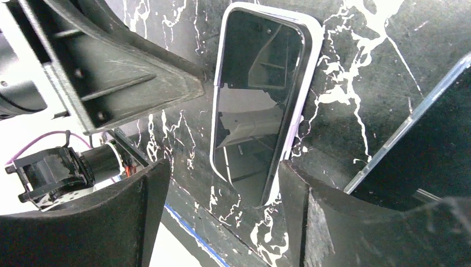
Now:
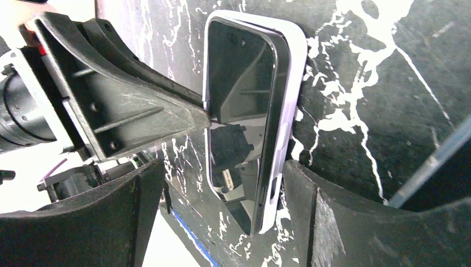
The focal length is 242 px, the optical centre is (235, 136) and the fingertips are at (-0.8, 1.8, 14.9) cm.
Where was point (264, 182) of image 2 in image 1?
[278, 154]
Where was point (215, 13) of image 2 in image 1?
[236, 4]
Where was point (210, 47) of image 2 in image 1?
[228, 33]
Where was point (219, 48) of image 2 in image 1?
[240, 34]
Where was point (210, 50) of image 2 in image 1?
[228, 36]
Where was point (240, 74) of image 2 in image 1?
[257, 54]
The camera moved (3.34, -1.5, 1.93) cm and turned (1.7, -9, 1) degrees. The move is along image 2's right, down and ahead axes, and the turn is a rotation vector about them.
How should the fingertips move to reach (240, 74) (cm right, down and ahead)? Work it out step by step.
In image 1: (257, 54)
Lens distortion: small
Corrected for the turn = (257, 54) rotated by (-1.7, 9, -1) degrees = (294, 59)
Disparity in x = 294 - 240 = 54 px
Pixels from centre = 294 - 235 = 59 px
Depth = (focal length * move right - pixels from centre * move ahead) / disparity = (242 * 3.34 - 59 * 1.93) / 54 = (808.28 - 113.87) / 54 = 694.41 / 54 = 12.9 cm
Right of the camera = (x - centre x) * depth / focal length = (240 - 235) * 12.9 / 242 = 0.3 cm
Down from the camera = (y - centre y) * depth / focal length = (74 - 136) * 12.9 / 242 = -3.3 cm
From the fingertips = (right, down, depth) - fingertips = (0.3, -3.3, 12.9) - (-0.8, 1.8, 14.9) = (1.1, -5.1, -2.0) cm
Is that point where the fingertips would close? no
